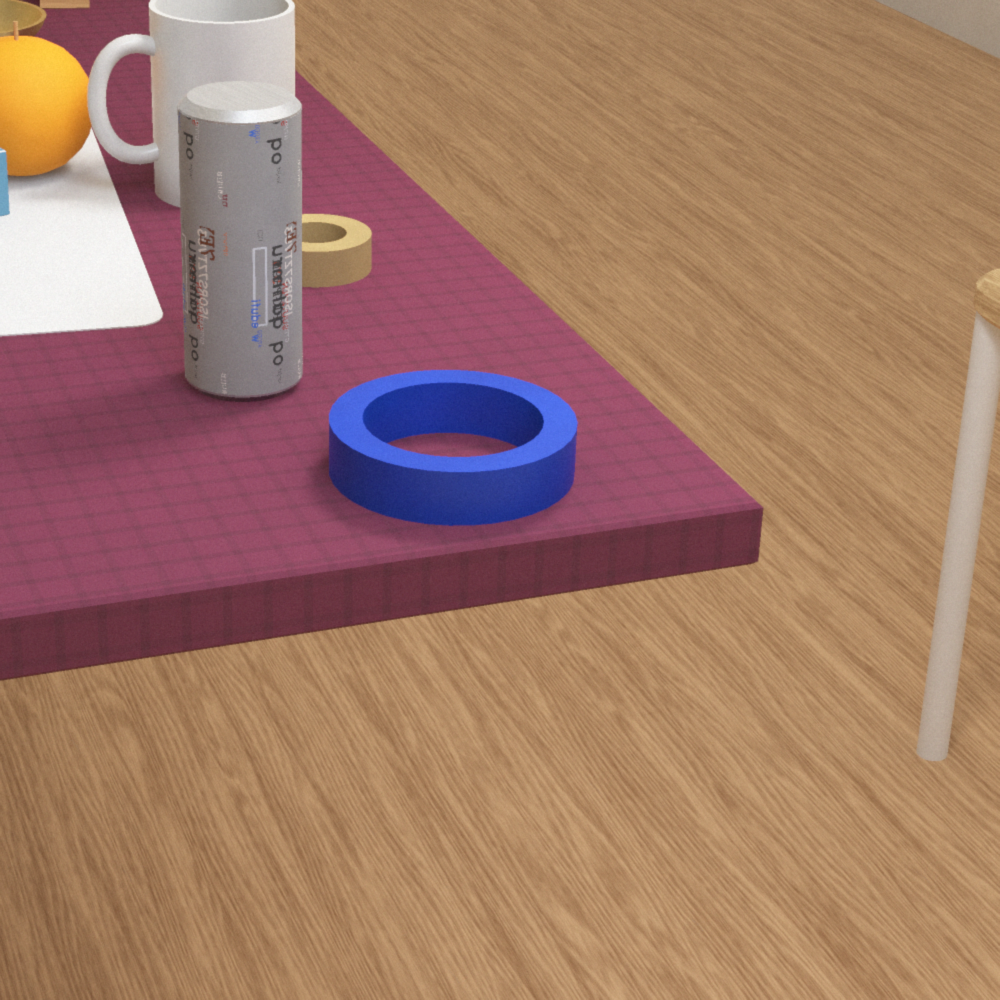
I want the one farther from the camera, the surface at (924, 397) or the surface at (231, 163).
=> the surface at (924, 397)
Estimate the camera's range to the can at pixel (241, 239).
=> 98.6 centimetres
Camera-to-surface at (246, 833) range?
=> 194.0 centimetres
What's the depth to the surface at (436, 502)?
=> 91.8 centimetres
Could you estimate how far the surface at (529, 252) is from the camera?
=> 324.8 centimetres
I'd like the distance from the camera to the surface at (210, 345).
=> 101.1 centimetres
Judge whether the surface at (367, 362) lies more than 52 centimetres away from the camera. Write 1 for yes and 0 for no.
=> 1
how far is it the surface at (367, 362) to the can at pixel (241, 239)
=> 10.9 centimetres
